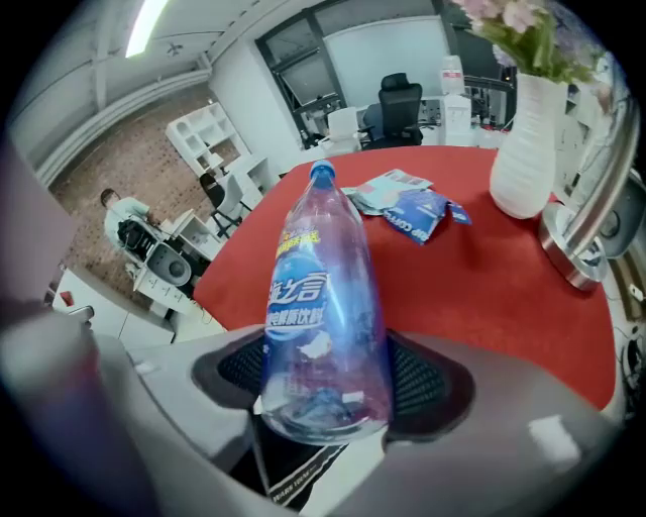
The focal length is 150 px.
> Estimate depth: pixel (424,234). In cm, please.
18.3
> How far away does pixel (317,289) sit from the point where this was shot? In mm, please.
64
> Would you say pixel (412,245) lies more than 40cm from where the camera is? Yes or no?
No.
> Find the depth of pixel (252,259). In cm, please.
30.5
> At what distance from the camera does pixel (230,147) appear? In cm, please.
224.4
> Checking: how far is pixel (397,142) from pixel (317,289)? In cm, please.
187.8
